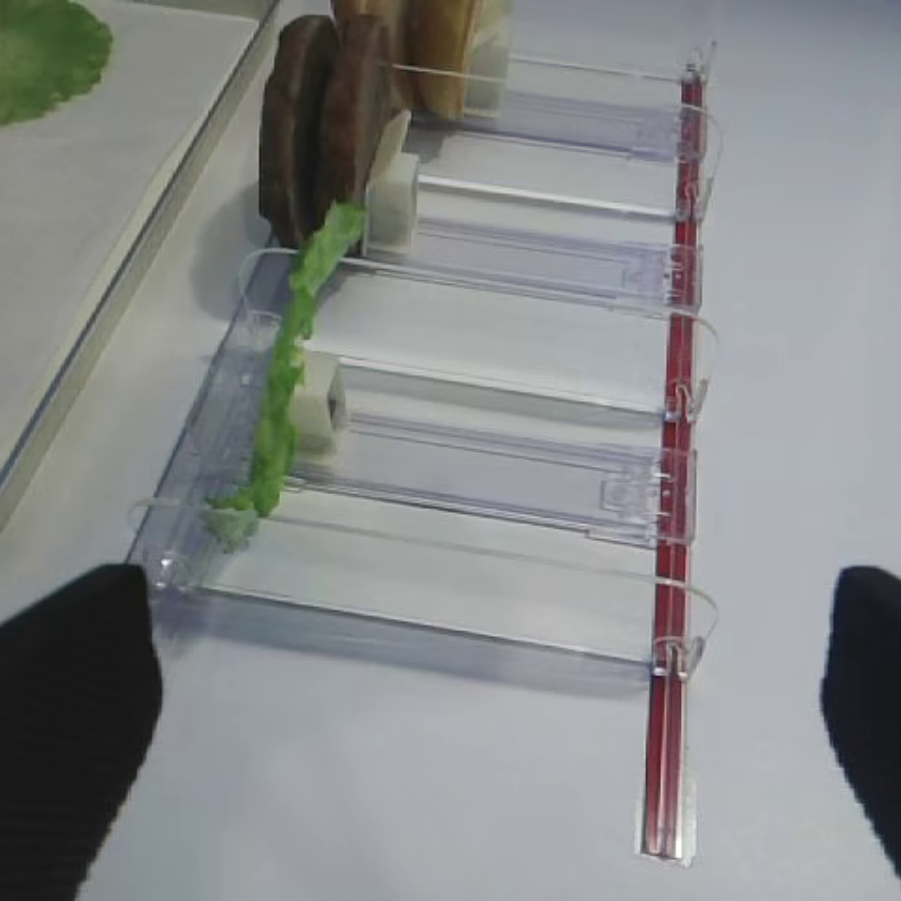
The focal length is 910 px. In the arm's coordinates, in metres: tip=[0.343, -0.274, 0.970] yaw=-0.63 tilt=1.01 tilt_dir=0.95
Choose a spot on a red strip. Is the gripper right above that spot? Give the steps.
Red strip: at (667, 702)
Where the gripper would land: (496, 868)
Gap right in the image: about 0.054 m
Gap up in the image: about 0.048 m
Image right, in the arm's axes = (cos(yaw), sin(yaw)) = (cos(-0.63), sin(-0.63)) = (0.808, -0.589)
Image up, in the arm's axes = (-sin(yaw), cos(yaw)) = (0.589, 0.808)
Move = gap right * image right + gap up * image up = 0.054 * (0.808, -0.589) + 0.048 * (0.589, 0.808) = (0.072, 0.007) m
Goal = tip + move = (0.343, -0.274) + (0.072, 0.007) = (0.415, -0.267) m
Length of the move = sqrt(0.072^2 + 0.007^2) = 0.072 m
Lined up (within 0.02 m)? 0.072 >= 0.02, so no
